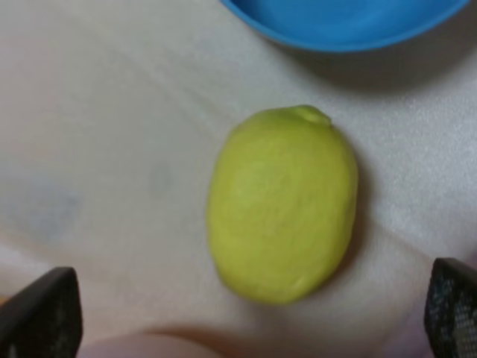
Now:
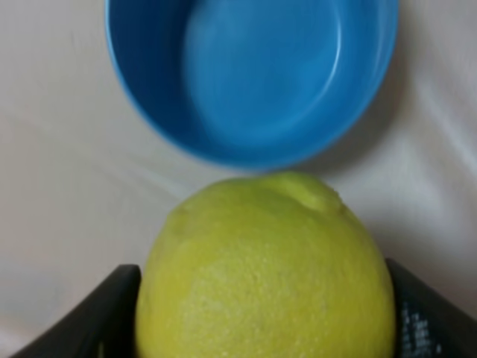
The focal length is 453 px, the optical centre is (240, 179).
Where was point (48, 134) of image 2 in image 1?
[67, 19]
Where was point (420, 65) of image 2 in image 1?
out of view
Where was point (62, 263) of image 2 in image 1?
[75, 177]
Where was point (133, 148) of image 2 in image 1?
[166, 42]
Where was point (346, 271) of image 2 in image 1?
moved
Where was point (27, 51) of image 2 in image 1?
out of view
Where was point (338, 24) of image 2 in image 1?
out of view
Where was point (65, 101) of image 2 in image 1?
out of view
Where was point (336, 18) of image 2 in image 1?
out of view
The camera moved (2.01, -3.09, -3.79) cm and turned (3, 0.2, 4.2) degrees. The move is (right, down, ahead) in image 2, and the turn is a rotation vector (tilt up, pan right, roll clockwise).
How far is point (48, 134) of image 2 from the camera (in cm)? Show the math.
Match in image 1: (67, 19)
Lens distortion: small
Corrected for the turn = (67, 19) rotated by (-3, -0.2, -4.2) degrees = (58, 58)
Parallax in y = 58 − 134 = -76 px
Pixels from centre = 58 − 179 = -121 px
Depth = (focal length × move down − pixels from centre × move ahead) ÷ parallax = (453 × (-3.09) − (-121) × (-3.79)) ÷ (-76) = (-1399.77 − 458.59) ÷ (-76) = -1858.36 ÷ (-76) = 24.5 cm
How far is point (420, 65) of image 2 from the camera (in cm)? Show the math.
Match in image 1: out of view, so can't triangulate
Estimated depth ≈ 22.8 cm
